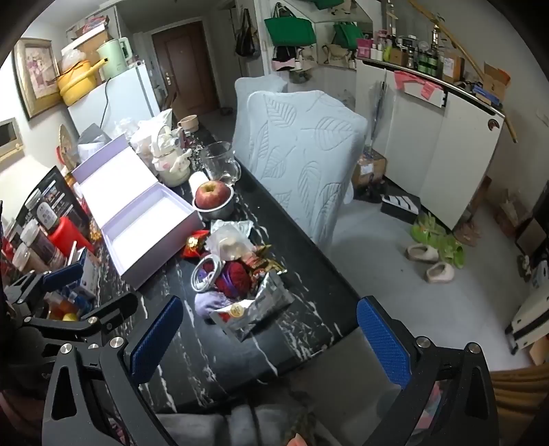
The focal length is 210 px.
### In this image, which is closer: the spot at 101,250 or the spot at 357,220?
the spot at 101,250

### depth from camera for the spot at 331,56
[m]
around 1.64 metres

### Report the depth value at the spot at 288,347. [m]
around 0.29 metres

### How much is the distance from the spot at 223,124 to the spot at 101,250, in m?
around 2.91 metres

